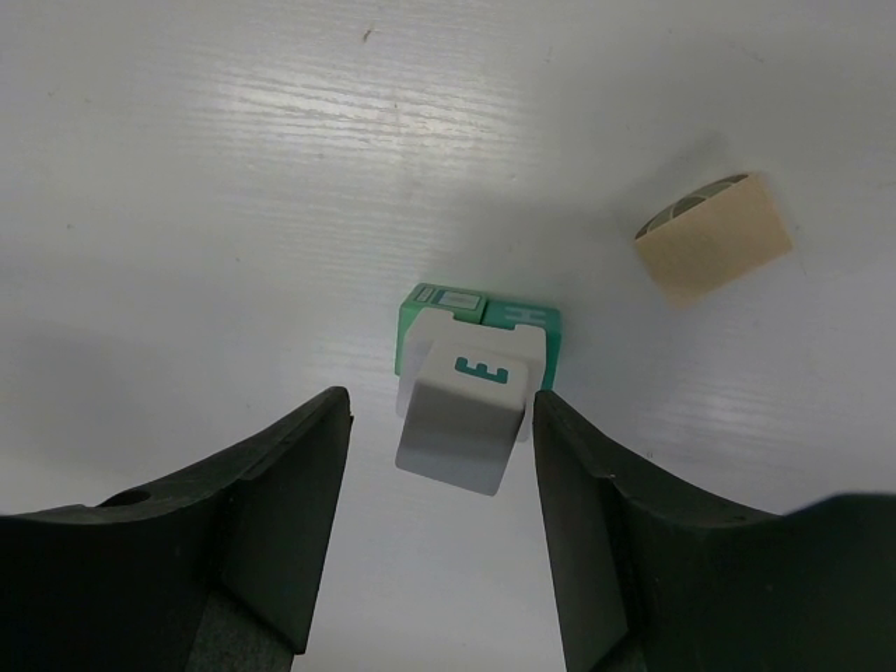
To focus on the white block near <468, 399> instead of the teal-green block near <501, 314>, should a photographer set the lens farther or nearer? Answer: Nearer
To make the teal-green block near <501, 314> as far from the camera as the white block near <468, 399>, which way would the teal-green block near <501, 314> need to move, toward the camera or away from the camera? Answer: Toward the camera
